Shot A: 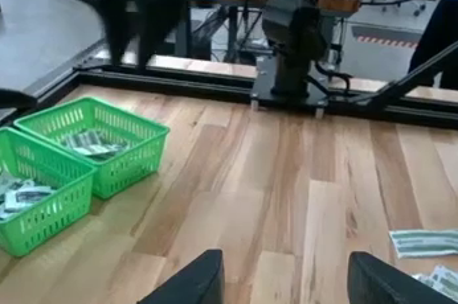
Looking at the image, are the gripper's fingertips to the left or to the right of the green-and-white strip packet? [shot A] Left.
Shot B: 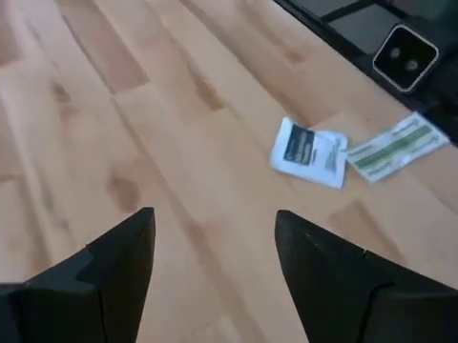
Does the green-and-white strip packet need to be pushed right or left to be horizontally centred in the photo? Left.
